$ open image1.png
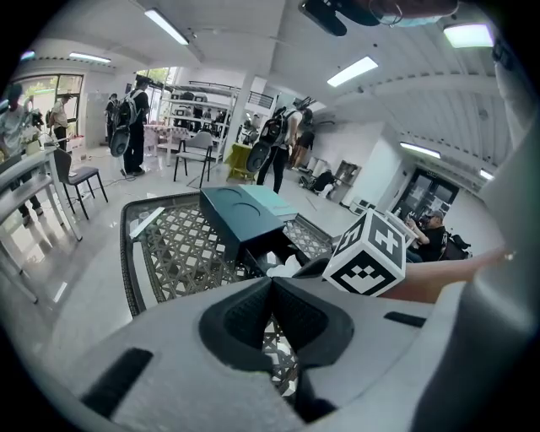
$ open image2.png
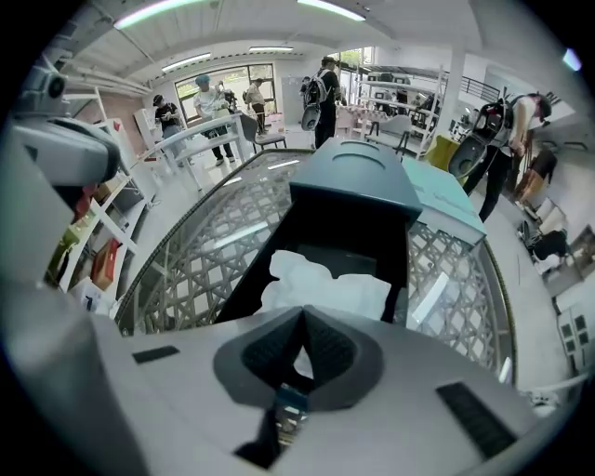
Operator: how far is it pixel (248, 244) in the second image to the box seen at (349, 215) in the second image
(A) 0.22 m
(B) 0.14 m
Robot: (B) 0.14 m
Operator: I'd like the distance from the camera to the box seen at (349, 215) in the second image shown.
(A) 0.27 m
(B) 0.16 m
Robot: (B) 0.16 m
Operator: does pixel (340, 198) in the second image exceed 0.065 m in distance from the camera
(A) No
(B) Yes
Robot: (B) Yes
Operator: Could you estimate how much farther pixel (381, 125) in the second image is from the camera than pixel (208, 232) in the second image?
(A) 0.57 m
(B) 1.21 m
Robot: (B) 1.21 m
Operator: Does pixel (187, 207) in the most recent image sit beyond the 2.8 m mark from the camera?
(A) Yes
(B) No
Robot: (B) No
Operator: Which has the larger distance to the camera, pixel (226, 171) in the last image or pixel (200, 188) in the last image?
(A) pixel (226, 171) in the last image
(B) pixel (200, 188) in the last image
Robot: (A) pixel (226, 171) in the last image
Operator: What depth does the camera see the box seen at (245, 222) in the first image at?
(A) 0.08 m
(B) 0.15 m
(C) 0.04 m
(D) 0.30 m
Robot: (D) 0.30 m
